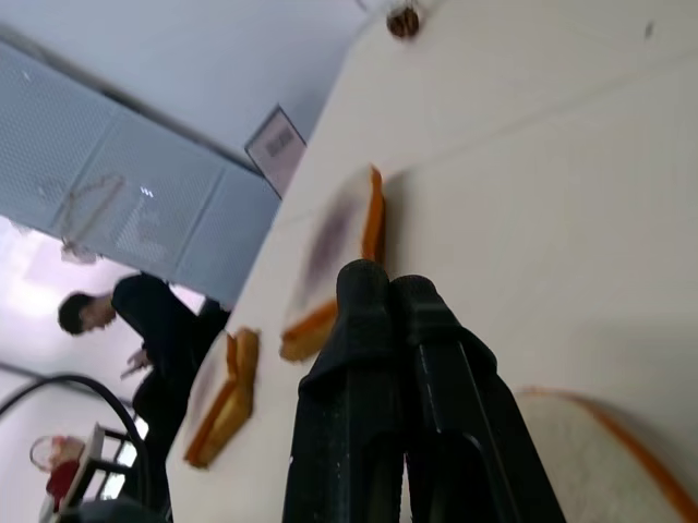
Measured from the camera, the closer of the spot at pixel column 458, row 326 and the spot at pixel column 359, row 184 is the spot at pixel column 458, row 326.
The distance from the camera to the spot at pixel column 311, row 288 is 0.336 meters.
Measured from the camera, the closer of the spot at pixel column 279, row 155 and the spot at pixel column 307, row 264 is the spot at pixel column 307, row 264.
